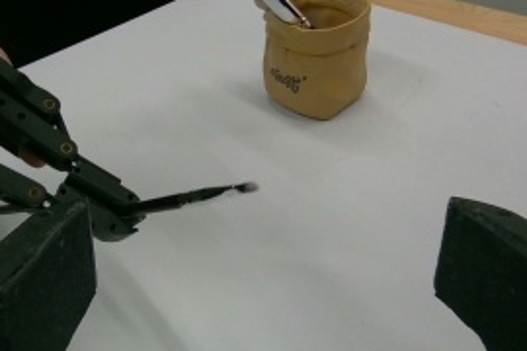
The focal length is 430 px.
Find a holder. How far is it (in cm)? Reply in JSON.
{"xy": [315, 51], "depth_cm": 30.0}
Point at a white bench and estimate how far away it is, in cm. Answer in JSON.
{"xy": [362, 233], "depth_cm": 25.9}
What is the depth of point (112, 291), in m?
0.258
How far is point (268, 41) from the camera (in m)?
0.332
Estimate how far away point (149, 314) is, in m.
0.242
